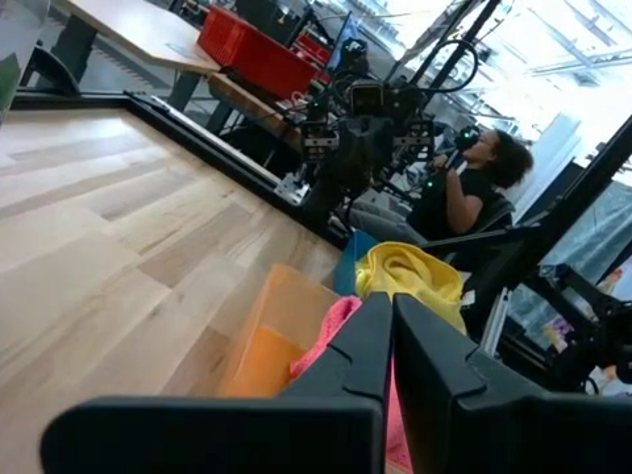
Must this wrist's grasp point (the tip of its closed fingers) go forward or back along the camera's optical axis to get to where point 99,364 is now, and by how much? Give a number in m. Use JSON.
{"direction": "forward", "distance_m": 0.183}

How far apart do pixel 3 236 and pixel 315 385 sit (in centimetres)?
36.7

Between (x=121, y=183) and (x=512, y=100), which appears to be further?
(x=512, y=100)

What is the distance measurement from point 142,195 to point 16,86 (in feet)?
0.96

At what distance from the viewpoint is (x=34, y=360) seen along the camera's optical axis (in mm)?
270

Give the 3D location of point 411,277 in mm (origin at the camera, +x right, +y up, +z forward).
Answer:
(120, -50, 526)

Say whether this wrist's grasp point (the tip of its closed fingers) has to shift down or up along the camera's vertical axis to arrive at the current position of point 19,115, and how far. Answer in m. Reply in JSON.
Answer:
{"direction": "up", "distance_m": 0.159}

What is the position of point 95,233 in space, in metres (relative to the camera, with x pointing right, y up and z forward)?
(-0.200, 0.003, 0.408)

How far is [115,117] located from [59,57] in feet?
3.80

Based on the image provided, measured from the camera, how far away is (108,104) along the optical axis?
0.70 meters

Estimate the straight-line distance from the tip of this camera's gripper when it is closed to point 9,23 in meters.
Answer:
0.22

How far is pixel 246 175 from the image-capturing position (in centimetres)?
75.5

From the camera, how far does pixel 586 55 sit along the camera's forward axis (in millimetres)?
4041

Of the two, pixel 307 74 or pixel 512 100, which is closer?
pixel 307 74

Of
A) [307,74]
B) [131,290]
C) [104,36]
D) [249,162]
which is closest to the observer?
[131,290]

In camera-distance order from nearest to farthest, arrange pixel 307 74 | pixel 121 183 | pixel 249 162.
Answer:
pixel 121 183
pixel 249 162
pixel 307 74

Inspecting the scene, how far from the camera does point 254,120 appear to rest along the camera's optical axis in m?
1.77

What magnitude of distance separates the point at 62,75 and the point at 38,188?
0.25 meters

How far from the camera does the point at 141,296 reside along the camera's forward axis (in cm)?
37.1

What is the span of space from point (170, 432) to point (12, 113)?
59.7 centimetres

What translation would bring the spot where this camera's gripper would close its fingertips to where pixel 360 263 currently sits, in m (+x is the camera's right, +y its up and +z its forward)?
(0.039, -0.016, 0.456)

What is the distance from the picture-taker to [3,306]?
0.953 ft

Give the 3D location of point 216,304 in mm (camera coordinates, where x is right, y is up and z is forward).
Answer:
(-94, -65, 419)

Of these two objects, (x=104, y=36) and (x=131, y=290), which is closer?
(x=131, y=290)

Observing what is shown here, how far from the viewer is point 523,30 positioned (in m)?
4.35

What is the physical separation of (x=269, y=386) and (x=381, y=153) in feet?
1.08

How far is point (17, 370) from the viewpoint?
0.26m
